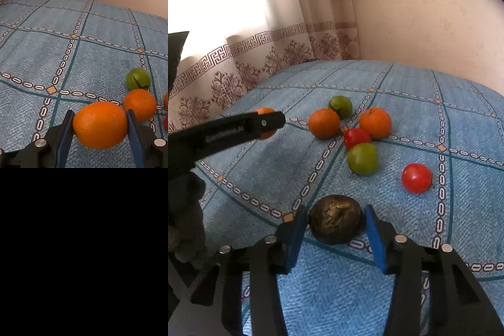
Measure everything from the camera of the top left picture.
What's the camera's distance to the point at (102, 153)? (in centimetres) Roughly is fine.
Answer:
14 centimetres.
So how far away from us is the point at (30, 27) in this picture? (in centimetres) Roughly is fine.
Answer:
27 centimetres.
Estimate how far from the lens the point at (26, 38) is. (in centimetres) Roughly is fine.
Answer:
25 centimetres.
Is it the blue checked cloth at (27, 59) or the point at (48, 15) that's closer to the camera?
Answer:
The blue checked cloth at (27, 59).
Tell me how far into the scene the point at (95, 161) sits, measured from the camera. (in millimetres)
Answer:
134 millimetres.
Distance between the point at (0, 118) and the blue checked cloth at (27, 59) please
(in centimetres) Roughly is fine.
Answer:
10 centimetres.
